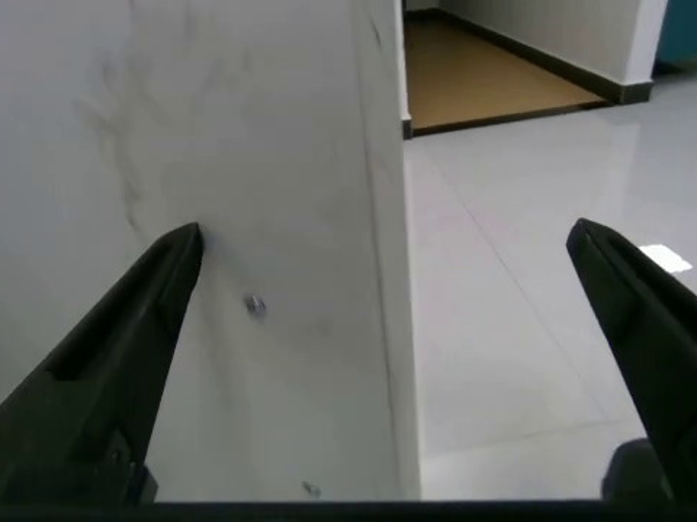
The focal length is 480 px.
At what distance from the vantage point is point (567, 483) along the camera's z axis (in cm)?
71.2

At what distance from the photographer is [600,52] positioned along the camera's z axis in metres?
1.958

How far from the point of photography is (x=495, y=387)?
85.7 centimetres

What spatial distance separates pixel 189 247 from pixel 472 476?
747 millimetres

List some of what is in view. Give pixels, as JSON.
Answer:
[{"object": "open white cabinet door", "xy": [111, 145]}]

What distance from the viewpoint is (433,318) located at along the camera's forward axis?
3.425 ft

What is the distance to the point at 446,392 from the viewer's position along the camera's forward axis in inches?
34.55

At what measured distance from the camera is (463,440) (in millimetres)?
791

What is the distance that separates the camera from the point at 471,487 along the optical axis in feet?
2.395

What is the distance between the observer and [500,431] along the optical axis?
0.787 metres

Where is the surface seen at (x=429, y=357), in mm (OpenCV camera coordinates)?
(164, 196, 965)

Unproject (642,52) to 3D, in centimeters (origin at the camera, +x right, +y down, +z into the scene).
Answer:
(114.2, -81.0, 182.8)
